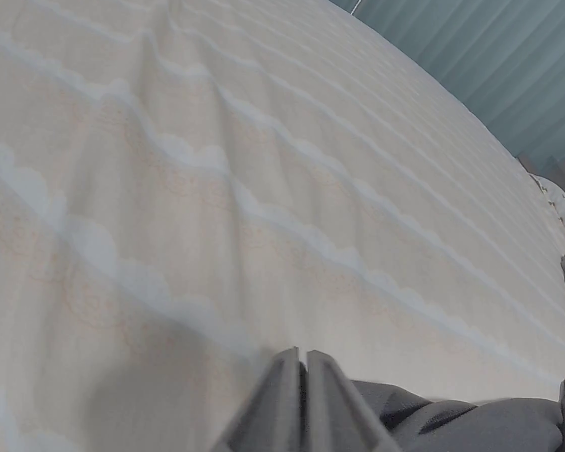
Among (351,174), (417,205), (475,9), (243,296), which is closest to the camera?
(243,296)

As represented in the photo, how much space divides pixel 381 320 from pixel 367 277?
0.097 ft

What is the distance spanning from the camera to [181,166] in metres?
0.144

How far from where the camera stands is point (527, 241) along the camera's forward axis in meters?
0.391

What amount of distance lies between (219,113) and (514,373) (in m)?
0.361

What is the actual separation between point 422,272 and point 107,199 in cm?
21.9

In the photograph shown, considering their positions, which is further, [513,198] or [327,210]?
[513,198]

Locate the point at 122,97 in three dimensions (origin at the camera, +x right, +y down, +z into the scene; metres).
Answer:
(-0.096, -0.075, 0.132)

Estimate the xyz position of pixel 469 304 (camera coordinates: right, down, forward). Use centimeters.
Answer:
(17.1, 7.3, 20.0)

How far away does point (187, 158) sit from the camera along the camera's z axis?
0.148m

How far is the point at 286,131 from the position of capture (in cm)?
20.5

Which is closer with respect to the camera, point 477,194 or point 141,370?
point 141,370

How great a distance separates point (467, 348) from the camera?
17.2 centimetres

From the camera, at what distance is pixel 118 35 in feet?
0.615

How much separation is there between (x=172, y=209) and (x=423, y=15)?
1.549 meters

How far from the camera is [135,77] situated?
146 millimetres

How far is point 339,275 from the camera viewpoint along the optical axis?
0.155 m

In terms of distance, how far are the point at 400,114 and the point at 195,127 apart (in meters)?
0.339

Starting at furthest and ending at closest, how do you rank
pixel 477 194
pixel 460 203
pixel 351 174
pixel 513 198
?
1. pixel 513 198
2. pixel 477 194
3. pixel 460 203
4. pixel 351 174

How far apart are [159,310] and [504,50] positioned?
1.745m

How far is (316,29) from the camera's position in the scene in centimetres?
44.3

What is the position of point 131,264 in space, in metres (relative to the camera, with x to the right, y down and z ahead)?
(-0.067, 0.017, 0.107)

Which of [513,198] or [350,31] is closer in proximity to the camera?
[513,198]
